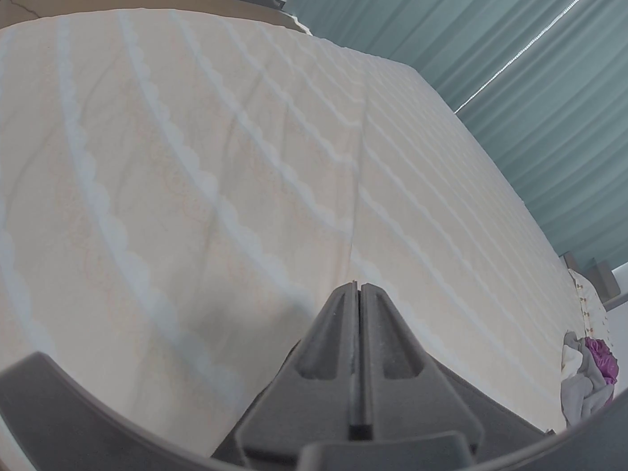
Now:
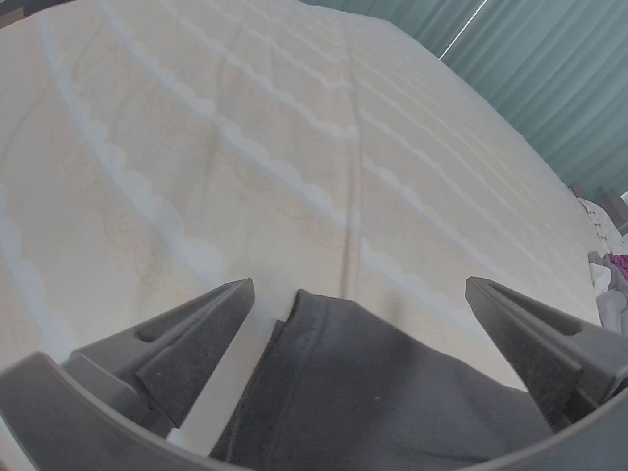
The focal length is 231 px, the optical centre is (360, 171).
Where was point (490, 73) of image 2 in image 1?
[503, 133]
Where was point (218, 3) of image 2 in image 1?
[244, 41]
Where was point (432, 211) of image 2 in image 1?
[408, 308]
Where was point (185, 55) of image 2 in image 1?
[197, 109]
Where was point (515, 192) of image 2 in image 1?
[501, 276]
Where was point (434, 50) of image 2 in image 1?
[451, 103]
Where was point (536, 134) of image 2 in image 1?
[537, 200]
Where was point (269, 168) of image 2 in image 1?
[260, 263]
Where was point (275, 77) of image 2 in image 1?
[283, 147]
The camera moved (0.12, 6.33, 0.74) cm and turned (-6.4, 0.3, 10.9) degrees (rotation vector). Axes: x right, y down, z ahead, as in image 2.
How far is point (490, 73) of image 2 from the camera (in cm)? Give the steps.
In image 1: (503, 133)
Lens distortion: too large to triangulate
Depth by eye ≈ 122.9 cm
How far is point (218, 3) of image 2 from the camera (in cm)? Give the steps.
In image 1: (244, 41)
Lens distortion: too large to triangulate
Depth by eye ≈ 27.2 cm
